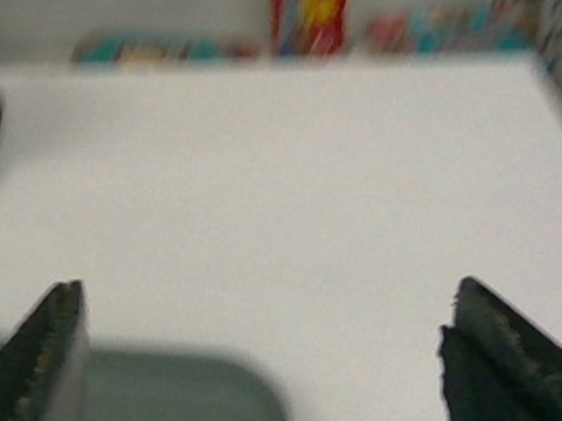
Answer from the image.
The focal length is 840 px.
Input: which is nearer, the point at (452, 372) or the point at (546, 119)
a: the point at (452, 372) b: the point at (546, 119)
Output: a
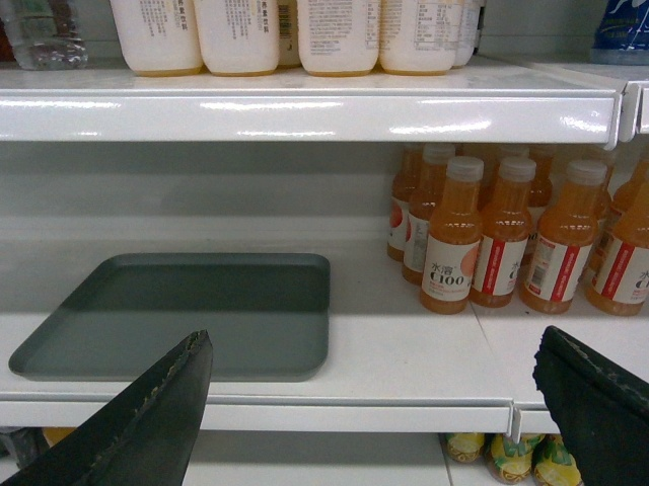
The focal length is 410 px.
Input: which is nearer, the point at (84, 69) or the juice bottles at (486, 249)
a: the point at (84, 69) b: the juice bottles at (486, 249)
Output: a
